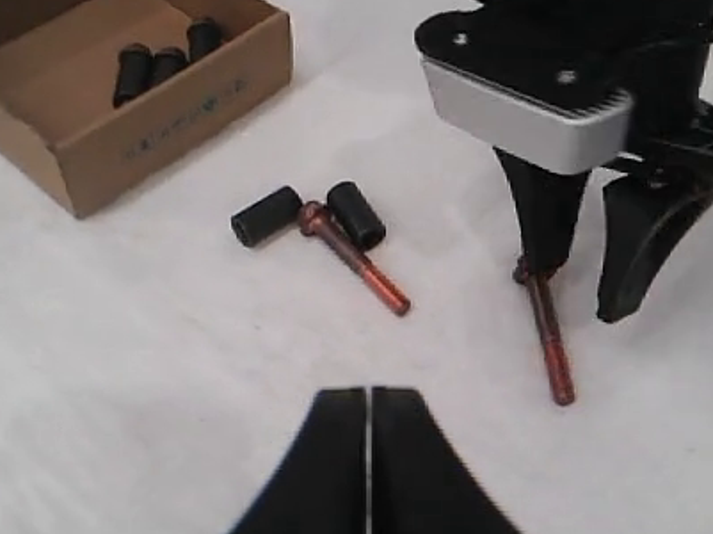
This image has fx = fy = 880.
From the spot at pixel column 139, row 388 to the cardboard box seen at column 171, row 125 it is 0.136m.
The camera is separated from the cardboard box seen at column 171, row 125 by 0.442m.
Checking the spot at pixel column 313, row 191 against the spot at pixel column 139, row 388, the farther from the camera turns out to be the spot at pixel column 313, row 191.
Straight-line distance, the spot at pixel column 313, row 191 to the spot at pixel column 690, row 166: 0.215m.
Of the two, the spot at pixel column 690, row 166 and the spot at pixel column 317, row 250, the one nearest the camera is the spot at pixel column 690, row 166.
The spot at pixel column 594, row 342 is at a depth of 0.408m.
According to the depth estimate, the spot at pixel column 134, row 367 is 0.392m from the camera.
